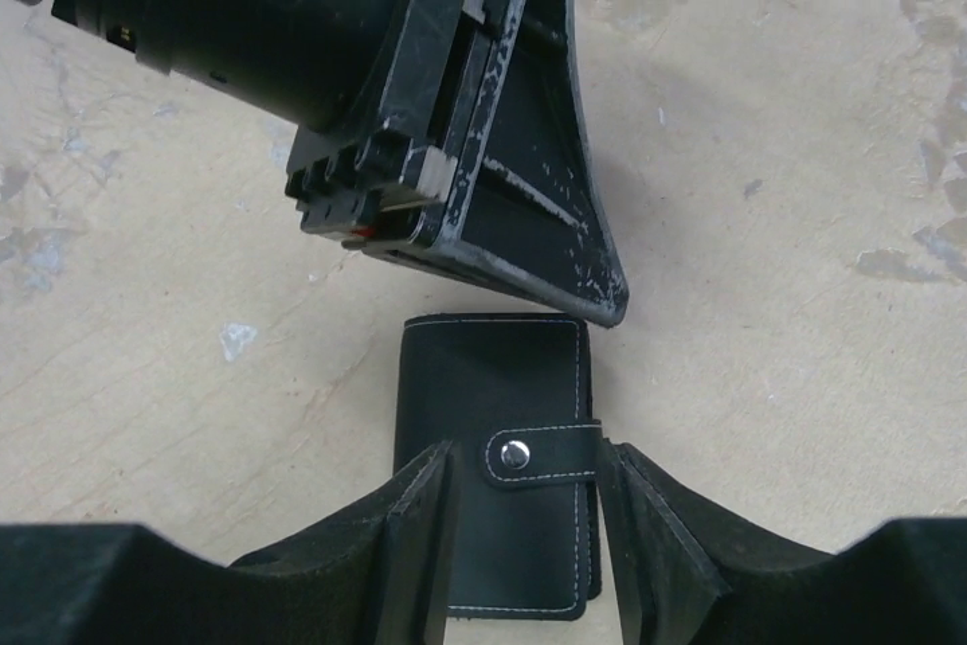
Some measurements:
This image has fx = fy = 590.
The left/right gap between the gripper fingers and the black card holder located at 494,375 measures 0.5 in to the left.
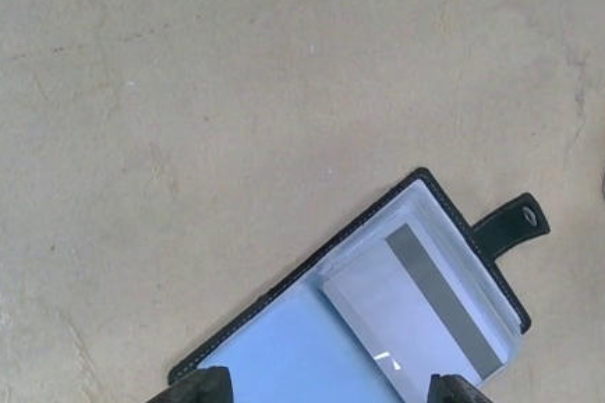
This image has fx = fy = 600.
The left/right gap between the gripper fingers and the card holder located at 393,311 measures 0.9 in to the right.
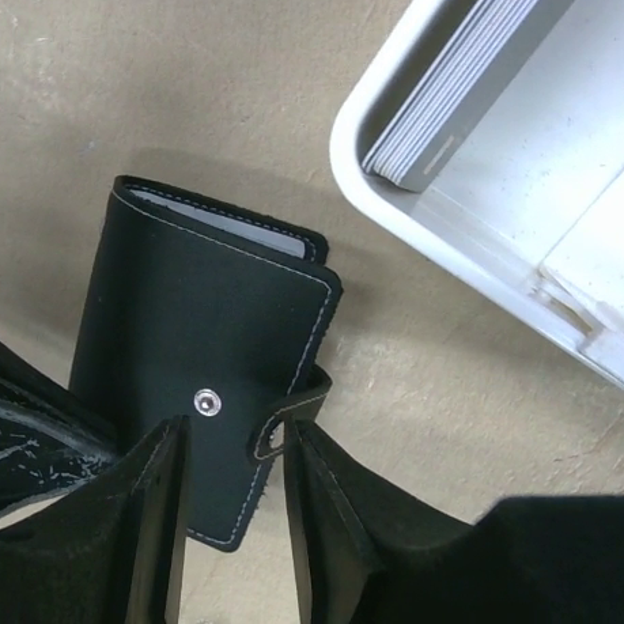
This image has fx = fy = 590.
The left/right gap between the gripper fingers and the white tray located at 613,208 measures 4.2 in to the right.
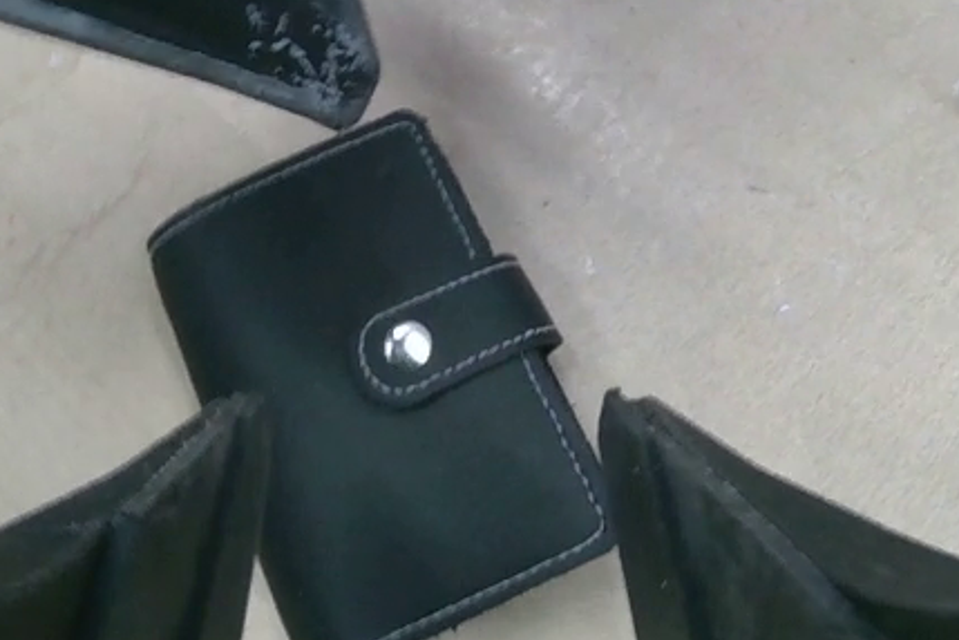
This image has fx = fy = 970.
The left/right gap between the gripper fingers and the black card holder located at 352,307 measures 0.7 in to the left.
